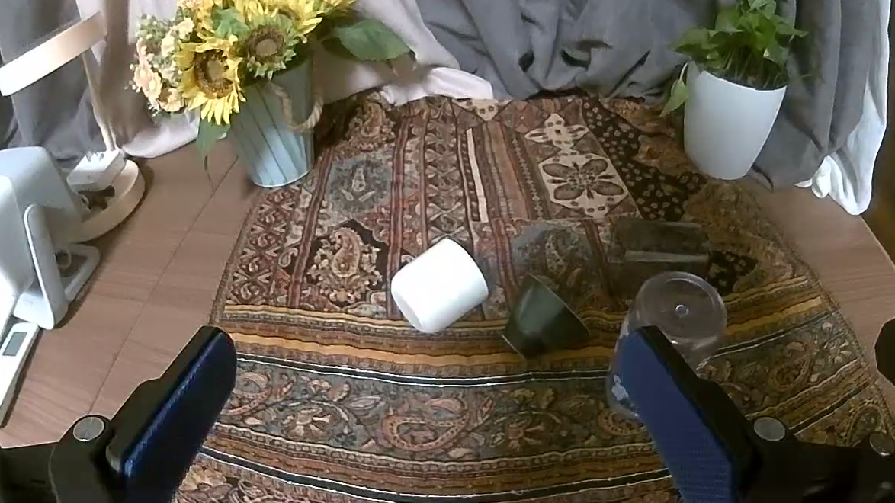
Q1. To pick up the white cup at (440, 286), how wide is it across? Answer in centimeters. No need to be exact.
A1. Around 7 centimeters, I'd say.

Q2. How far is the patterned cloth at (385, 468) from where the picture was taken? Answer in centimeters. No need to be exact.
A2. Roughly 31 centimeters.

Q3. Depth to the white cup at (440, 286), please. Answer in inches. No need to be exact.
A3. Around 15 inches.

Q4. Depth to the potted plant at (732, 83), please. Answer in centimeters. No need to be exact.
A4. 45 centimeters or so.

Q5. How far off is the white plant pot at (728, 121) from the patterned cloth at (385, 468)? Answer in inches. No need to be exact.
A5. Somewhere around 21 inches.

